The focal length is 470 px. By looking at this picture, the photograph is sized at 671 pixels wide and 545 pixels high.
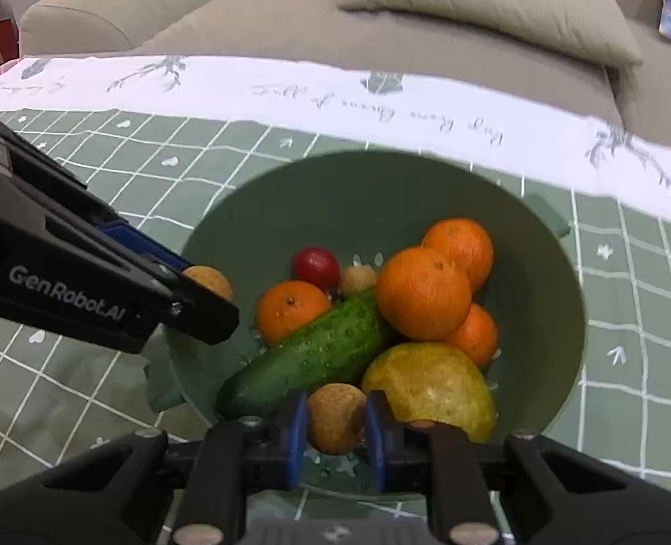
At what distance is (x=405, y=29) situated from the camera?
58.0 centimetres

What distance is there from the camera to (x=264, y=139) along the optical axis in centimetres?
41.7

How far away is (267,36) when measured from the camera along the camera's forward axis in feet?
1.928

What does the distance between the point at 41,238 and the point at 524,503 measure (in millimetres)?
102

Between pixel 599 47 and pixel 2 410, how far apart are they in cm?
74.7

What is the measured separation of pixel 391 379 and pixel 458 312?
4.5cm

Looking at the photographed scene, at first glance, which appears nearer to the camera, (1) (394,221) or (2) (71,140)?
(1) (394,221)

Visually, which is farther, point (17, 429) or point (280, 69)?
point (280, 69)

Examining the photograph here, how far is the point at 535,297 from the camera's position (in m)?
0.232

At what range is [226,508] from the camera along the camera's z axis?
6.3 cm

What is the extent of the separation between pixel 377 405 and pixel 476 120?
0.392m

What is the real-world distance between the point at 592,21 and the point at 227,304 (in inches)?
24.70

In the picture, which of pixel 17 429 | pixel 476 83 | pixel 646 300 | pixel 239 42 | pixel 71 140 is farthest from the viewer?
pixel 239 42

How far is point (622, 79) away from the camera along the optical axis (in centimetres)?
55.8

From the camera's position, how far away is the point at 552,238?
22.5 cm

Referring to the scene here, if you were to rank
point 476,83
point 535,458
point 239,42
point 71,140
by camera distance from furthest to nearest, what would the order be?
point 239,42 → point 476,83 → point 71,140 → point 535,458

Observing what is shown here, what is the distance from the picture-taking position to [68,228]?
0.095m

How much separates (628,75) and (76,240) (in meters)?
0.734

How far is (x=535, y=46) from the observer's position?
0.568 m

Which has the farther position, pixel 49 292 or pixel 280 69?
pixel 280 69

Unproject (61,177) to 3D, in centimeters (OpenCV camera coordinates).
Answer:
(-10.0, -3.6, 14.9)

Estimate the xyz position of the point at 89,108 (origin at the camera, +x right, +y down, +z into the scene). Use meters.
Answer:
(-0.295, -0.199, 0.484)

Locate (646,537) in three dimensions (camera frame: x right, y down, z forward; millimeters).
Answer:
(44, 37, 47)
